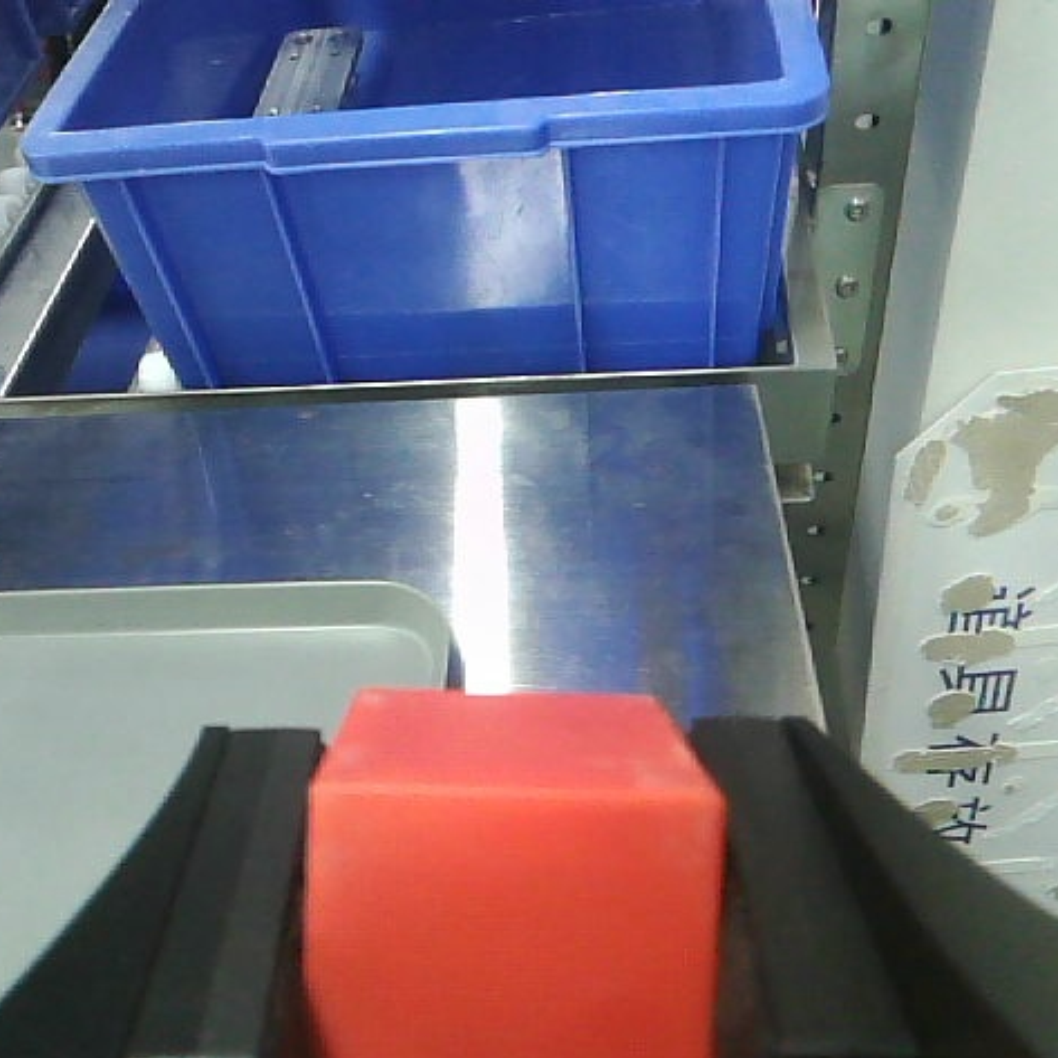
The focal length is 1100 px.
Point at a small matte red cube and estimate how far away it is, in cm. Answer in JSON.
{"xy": [506, 839], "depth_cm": 8.8}
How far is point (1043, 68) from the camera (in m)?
0.67
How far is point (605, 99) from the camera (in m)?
0.47
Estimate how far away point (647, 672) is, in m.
0.40
